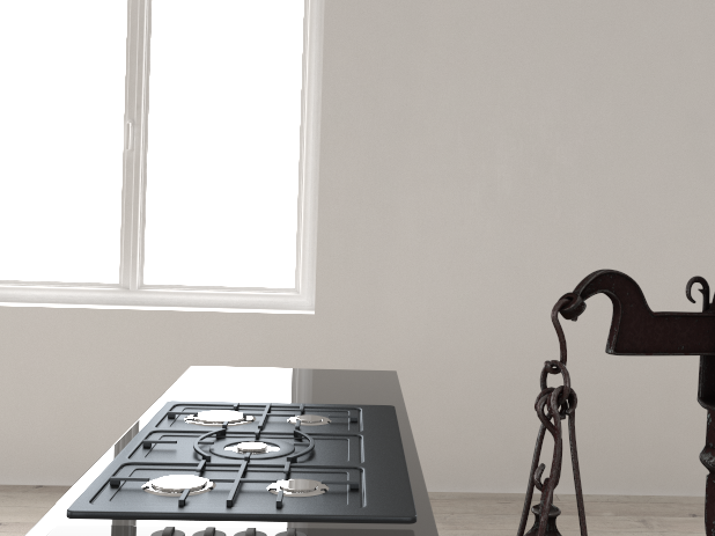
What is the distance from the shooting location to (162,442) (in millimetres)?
1965

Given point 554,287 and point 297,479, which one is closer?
point 297,479

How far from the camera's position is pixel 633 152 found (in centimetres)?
482

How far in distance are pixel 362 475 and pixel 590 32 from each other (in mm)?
3511

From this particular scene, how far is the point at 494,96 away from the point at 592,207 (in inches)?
28.0

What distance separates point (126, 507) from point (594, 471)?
3.72 m

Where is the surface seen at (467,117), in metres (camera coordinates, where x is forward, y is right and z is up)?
(4.81, 0.53, 0.71)

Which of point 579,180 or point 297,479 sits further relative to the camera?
point 579,180

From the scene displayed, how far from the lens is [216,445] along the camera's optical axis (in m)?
1.98

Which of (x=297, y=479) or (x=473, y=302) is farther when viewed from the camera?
(x=473, y=302)

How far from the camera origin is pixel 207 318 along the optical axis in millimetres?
4866

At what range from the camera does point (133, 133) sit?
497 cm

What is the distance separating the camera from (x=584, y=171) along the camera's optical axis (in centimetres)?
483

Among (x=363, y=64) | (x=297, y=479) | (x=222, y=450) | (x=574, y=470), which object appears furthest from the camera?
(x=363, y=64)

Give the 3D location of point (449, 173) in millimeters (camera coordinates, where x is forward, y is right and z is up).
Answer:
(4826, 438, 451)

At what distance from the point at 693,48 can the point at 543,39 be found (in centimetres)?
73

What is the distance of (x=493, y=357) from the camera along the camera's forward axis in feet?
16.0

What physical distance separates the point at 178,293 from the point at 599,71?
2.29 metres

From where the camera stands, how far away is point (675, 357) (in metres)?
4.89

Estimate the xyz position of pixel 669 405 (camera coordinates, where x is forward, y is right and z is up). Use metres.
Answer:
(4.90, 1.51, -0.66)

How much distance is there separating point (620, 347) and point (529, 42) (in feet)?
13.9

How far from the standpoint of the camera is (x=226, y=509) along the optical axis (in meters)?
1.57

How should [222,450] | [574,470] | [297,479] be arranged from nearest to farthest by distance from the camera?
[574,470]
[297,479]
[222,450]
